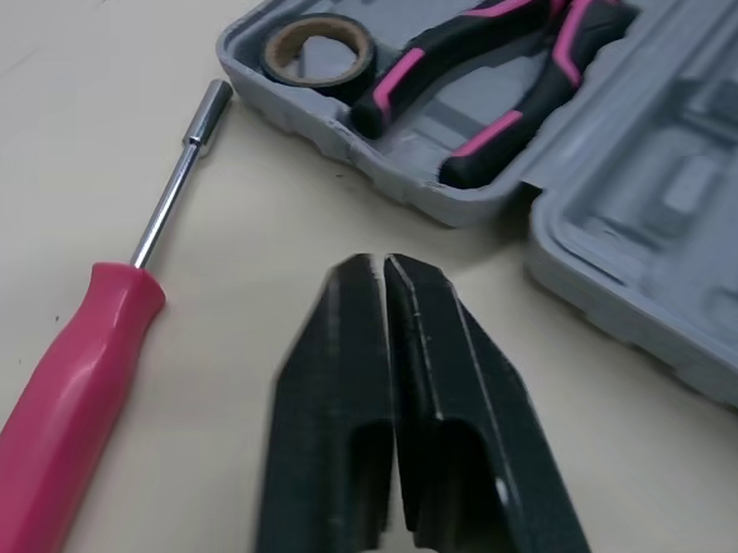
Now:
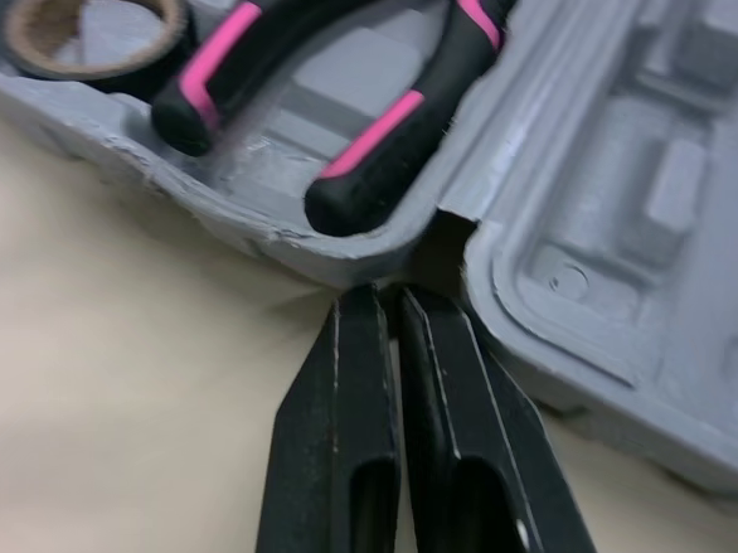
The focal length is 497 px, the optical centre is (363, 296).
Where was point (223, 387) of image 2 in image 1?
hidden
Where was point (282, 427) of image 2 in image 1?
on the gripper
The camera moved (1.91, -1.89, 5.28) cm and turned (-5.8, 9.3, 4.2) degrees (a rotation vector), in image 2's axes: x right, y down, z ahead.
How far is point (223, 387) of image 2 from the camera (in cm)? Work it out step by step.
Same point in image 1: hidden, so can't triangulate
Estimated depth ≈ 9.1 cm
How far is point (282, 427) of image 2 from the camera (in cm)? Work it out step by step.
Same point in image 1: it moves with the camera, so can't triangulate
Estimated depth ≈ 6.1 cm
